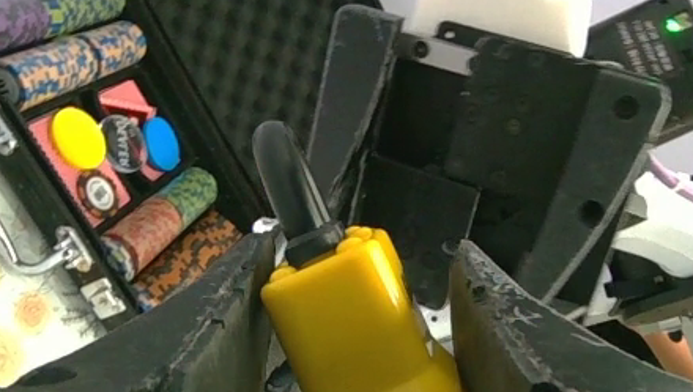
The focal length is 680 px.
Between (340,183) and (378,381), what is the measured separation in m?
0.103

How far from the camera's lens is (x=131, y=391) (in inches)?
2.59

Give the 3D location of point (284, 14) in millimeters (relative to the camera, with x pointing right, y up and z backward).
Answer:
(-61, 178, -661)

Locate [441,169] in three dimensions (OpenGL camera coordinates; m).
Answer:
(0.033, 0.009, -0.231)

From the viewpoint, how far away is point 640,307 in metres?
0.538

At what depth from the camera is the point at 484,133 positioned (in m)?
0.221

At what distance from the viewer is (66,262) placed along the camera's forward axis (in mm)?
476

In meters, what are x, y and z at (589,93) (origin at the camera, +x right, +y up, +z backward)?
(0.075, 0.031, -0.203)

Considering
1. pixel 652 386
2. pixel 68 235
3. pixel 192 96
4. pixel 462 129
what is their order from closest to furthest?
pixel 652 386 → pixel 462 129 → pixel 68 235 → pixel 192 96

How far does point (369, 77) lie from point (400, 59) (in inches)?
0.81

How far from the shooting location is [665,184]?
425 mm

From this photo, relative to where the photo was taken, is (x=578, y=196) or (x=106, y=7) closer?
(x=578, y=196)

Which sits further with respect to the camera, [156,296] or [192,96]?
[192,96]

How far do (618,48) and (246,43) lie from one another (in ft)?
1.495

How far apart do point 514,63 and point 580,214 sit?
0.054 meters

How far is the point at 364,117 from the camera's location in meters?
0.215

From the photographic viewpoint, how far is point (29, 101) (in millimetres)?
482

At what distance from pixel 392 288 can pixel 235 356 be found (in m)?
0.028

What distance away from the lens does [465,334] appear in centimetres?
12.2

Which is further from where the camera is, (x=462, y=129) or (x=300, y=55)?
(x=300, y=55)

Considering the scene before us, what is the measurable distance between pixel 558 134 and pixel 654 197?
0.226 metres

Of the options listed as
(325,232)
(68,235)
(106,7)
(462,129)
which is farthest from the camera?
(106,7)

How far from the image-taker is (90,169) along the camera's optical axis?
1.741ft
